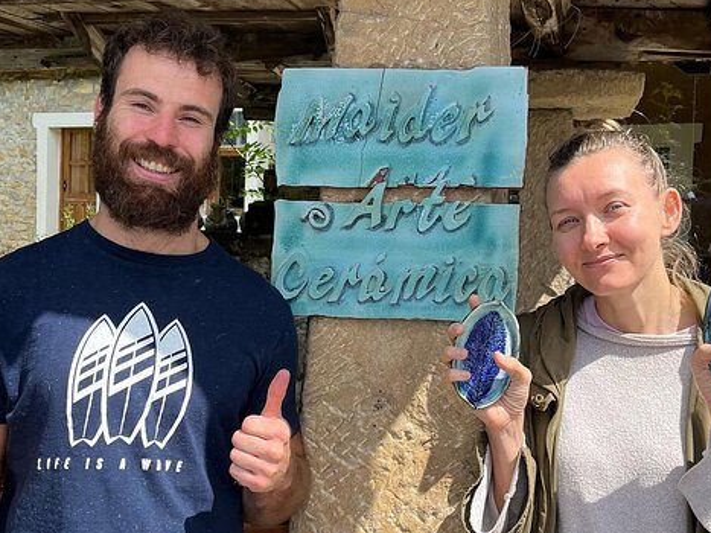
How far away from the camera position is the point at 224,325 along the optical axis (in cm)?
169

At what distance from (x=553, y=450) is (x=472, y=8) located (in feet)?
3.28

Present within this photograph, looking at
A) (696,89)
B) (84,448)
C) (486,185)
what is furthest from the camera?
(696,89)

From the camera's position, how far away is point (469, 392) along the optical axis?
5.23 ft

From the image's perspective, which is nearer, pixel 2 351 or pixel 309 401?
pixel 2 351

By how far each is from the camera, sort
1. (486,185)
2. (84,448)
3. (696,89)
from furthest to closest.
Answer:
(696,89), (486,185), (84,448)

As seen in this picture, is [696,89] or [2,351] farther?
[696,89]

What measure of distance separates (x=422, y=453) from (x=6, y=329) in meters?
0.91

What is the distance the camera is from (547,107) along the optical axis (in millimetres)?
4759

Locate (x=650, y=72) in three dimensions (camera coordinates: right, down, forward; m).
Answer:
(3.10, -2.03, 9.50)

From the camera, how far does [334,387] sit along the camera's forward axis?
6.70ft

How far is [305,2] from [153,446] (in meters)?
2.74

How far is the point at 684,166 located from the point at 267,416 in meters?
8.66

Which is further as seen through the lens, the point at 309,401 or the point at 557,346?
the point at 309,401

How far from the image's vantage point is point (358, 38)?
81.4 inches

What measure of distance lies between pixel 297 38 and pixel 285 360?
3.20m

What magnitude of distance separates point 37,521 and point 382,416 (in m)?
0.77

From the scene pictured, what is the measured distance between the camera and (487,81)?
196cm

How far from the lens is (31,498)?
1.58 meters

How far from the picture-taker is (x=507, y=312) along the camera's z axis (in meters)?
1.63

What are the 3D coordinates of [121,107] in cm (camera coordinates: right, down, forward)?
(-45, -31, 175)

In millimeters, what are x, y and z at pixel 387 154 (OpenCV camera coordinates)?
(71, -247, 2002)

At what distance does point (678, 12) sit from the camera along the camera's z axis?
4145 millimetres
